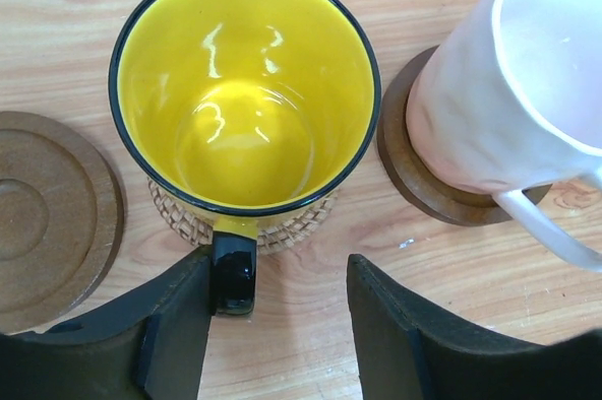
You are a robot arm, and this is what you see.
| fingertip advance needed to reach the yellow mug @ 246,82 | 9.1cm |
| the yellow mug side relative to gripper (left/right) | left |
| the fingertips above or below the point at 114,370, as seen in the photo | above |
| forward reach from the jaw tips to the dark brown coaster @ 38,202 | 4.6cm |
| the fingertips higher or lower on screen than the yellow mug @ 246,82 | lower |
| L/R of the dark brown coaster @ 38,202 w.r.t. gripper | left |
